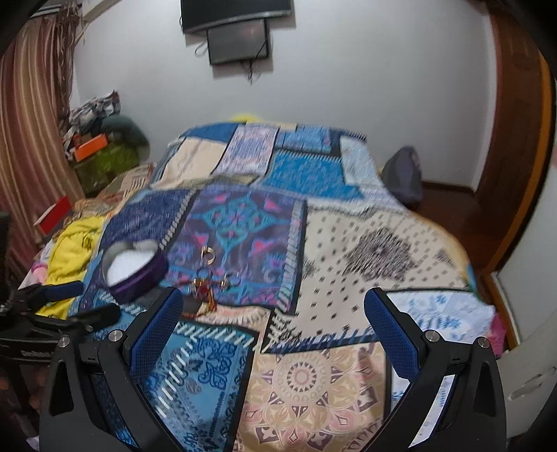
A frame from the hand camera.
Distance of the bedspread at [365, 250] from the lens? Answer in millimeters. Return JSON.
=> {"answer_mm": 251}
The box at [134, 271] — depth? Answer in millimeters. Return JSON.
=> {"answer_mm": 240}
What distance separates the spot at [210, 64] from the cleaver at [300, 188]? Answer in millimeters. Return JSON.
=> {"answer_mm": null}
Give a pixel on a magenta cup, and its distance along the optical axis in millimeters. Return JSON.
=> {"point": null, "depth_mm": null}
